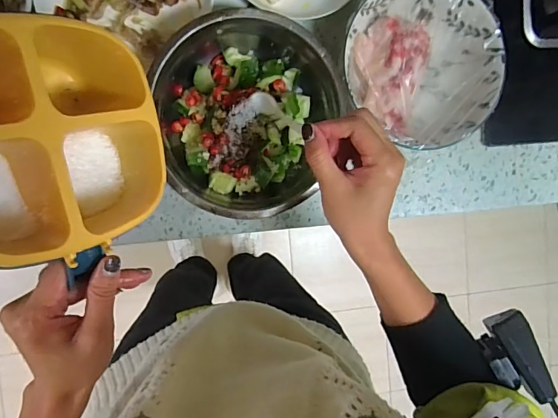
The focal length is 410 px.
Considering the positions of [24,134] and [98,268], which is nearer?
[24,134]

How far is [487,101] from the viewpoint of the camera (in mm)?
451

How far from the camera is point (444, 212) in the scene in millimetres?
521

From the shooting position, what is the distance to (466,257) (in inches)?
56.07

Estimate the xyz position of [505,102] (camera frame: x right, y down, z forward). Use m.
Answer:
(0.286, -0.135, 0.525)

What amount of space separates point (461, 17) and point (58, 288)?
46.8 centimetres

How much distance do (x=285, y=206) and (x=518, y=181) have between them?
0.316m

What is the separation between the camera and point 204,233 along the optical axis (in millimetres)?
477

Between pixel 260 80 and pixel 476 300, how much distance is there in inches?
56.12

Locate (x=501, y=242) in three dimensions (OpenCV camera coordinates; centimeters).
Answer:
(80.0, 12.1, 150.7)

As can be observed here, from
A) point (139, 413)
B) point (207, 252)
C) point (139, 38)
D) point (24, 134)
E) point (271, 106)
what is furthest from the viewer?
point (207, 252)

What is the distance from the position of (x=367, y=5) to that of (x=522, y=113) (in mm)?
245

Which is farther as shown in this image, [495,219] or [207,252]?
[495,219]

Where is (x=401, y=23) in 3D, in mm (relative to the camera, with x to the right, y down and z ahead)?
(129, -197, 438)

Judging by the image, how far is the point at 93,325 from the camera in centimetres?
26.8

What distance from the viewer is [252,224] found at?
0.485 metres

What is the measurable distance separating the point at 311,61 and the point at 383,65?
0.257 ft

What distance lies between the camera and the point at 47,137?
227mm

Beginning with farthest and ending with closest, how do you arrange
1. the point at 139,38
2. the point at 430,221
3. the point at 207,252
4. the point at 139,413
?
the point at 430,221 > the point at 207,252 > the point at 139,38 > the point at 139,413

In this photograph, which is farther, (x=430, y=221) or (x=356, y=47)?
(x=430, y=221)

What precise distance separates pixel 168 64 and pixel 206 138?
0.082 m

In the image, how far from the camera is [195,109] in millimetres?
441

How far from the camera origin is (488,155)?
52.2 cm
